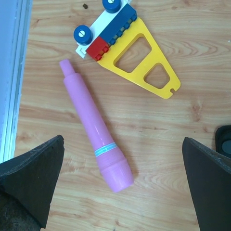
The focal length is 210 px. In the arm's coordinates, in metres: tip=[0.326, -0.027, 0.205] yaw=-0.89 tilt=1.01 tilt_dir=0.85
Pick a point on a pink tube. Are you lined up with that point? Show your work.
Pink tube: pixel (93, 122)
Where the gripper would land if it went straight down: (153, 139)
Gap right in the picture ≈ -0.089 m
Gap up in the picture ≈ 0.025 m
Picture right, in the arm's axes = (cos(yaw), sin(yaw)) = (cos(-0.89), sin(-0.89)) = (0.629, -0.777)
Picture up, in the arm's axes = (-sin(yaw), cos(yaw)) = (0.777, 0.629)
Move = gap right × picture right + gap up × picture up = -0.089 × (0.629, -0.777) + 0.025 × (0.777, 0.629) = (-0.037, 0.085) m
Goal = tip + move = (0.326, -0.027) + (-0.037, 0.085) = (0.289, 0.058) m
Distance to move = √((-0.037)² + 0.085²) = 0.093 m
Lined up (within 0.02 m)? 0.093 ≥ 0.02, so no
